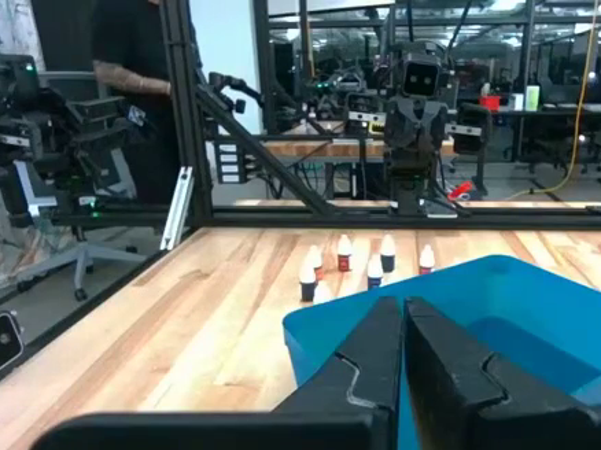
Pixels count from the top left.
The blue tray at <585, 340> lies roughly 13.7 inches from the fingertips.
